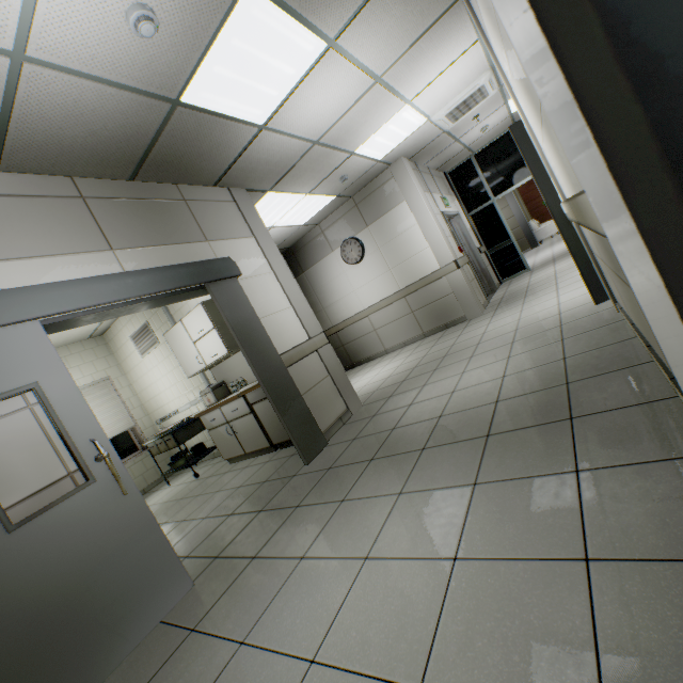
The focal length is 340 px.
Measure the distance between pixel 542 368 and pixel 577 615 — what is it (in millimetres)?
2125

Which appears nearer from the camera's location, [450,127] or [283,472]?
[283,472]

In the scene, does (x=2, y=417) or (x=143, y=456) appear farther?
(x=143, y=456)

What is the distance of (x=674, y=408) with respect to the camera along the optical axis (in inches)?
65.5

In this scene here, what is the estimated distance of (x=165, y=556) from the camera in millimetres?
2338

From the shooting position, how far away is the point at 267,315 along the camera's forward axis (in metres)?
4.00

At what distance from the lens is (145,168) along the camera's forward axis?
3219mm

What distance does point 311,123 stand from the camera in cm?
389

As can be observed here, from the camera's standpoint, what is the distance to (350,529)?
208 centimetres

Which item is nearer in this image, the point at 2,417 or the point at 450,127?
the point at 2,417

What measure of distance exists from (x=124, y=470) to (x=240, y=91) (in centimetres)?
315

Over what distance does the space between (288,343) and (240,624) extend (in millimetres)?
2730

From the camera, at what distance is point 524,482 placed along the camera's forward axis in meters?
1.71

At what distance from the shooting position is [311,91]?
338cm

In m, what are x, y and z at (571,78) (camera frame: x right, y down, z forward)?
(0.28, -0.32, 0.42)

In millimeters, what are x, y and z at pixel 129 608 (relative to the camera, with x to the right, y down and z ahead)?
(-1304, 1645, 2102)

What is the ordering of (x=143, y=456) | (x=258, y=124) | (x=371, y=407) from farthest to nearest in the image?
(x=143, y=456) → (x=371, y=407) → (x=258, y=124)

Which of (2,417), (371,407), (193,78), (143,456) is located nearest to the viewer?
(2,417)

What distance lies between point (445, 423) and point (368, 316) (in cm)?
506

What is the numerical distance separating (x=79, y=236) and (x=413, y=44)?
12.1ft

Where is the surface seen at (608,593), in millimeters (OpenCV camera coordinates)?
(834, 787, 1065)

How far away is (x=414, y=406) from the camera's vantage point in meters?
3.59

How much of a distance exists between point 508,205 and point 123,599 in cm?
1659
